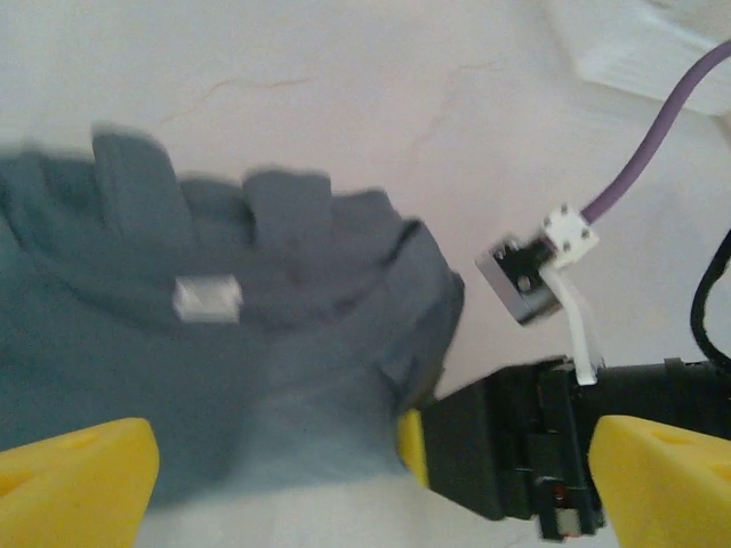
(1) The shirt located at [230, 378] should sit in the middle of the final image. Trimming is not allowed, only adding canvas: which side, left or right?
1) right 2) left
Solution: 2
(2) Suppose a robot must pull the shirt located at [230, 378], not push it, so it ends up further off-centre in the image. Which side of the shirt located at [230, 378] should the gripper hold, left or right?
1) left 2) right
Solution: 1
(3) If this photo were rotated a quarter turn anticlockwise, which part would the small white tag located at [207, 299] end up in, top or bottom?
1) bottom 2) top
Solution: 1
